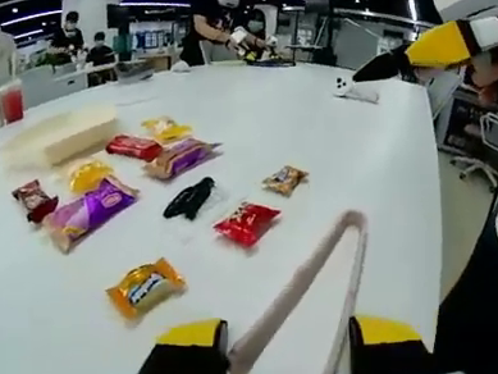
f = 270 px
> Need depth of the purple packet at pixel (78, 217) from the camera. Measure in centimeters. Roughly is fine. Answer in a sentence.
Relative to the camera, the purple packet at pixel (78, 217) sits at a depth of 16 centimeters.
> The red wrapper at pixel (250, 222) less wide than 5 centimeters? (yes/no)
Yes
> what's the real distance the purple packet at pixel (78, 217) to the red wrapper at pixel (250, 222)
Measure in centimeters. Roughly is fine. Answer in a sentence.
The distance from the purple packet at pixel (78, 217) to the red wrapper at pixel (250, 222) is 13 centimeters.
